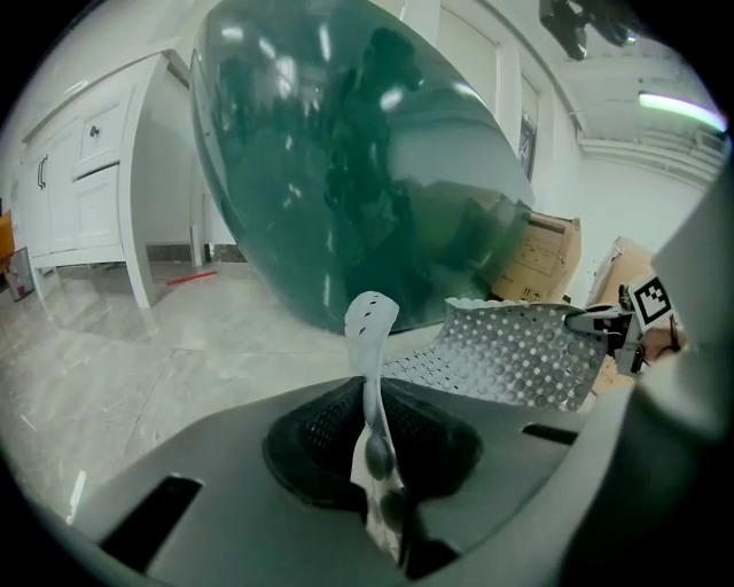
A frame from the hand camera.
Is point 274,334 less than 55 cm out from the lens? Yes.
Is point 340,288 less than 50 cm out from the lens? Yes.
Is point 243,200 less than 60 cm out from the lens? Yes.
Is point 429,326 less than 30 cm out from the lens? No.
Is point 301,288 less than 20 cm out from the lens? No.
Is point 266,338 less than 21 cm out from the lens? No.
